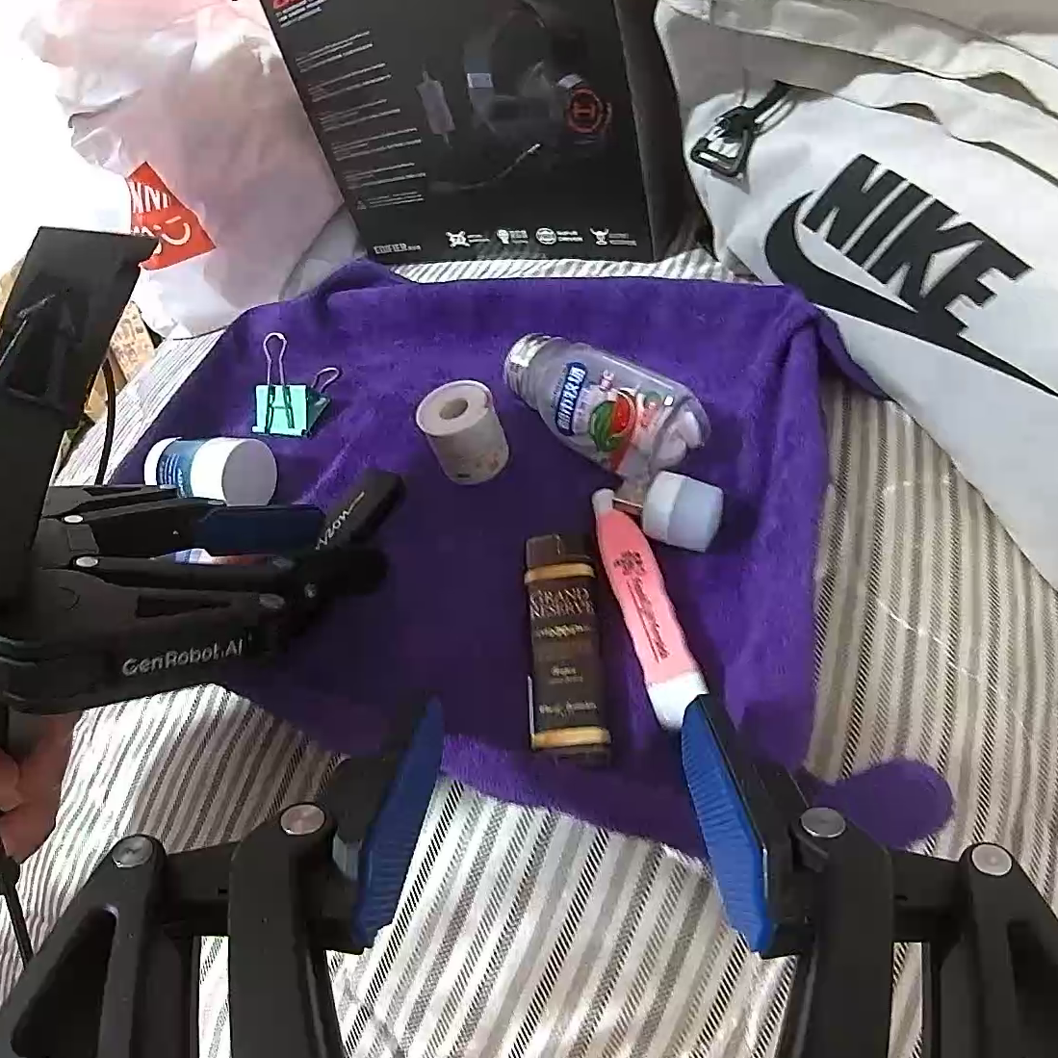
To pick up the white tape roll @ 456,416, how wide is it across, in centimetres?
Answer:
3 cm
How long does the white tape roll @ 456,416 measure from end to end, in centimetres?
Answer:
4 cm
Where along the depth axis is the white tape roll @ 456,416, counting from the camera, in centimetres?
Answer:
22 cm
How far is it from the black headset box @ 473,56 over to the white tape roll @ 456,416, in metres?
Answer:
0.21 m
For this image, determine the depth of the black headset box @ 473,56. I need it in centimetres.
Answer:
22 cm
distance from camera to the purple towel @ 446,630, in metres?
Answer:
0.20 m
